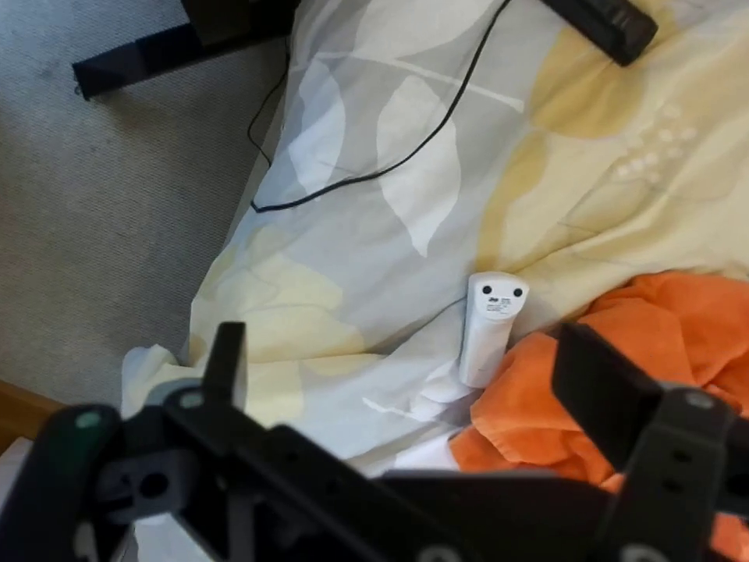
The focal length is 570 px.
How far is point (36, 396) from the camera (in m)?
1.385
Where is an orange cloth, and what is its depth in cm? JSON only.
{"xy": [696, 332], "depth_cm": 64.0}
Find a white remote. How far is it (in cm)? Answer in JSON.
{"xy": [489, 335], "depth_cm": 63.2}
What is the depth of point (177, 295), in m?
1.356
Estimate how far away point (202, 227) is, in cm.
132.6
